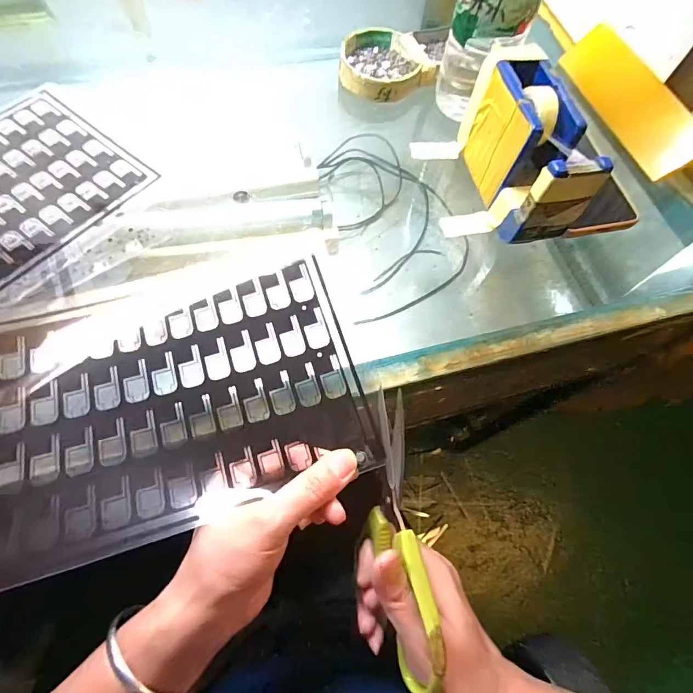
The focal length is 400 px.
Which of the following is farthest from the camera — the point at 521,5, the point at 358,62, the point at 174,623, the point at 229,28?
the point at 229,28

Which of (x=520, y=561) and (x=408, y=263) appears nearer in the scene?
(x=408, y=263)

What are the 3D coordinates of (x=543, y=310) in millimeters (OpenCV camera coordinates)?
(248, -46, 511)

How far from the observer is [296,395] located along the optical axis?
25.5cm

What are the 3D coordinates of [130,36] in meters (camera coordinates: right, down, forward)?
(-0.321, -0.460, 0.600)

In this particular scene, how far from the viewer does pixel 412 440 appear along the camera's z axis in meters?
1.010

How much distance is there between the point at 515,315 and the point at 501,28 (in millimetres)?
295

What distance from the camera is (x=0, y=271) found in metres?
0.289

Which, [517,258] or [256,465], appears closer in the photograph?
[256,465]

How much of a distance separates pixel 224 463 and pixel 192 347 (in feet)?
0.256

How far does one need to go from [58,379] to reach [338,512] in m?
0.185

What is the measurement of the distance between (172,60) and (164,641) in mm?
777

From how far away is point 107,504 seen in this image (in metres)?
0.214

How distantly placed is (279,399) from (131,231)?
7.24 inches

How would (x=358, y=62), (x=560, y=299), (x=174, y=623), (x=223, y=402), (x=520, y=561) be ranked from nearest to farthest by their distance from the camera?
(x=174, y=623) → (x=223, y=402) → (x=358, y=62) → (x=560, y=299) → (x=520, y=561)

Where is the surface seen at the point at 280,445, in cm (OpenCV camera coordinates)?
(-4.0, 6.0, 24.4)

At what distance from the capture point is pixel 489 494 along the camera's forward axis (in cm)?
99.0

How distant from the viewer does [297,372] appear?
259mm

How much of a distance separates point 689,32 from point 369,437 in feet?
1.508

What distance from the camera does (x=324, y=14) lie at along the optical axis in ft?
2.036

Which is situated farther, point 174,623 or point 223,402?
point 223,402

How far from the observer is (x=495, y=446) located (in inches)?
39.37

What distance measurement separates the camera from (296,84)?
0.715 meters
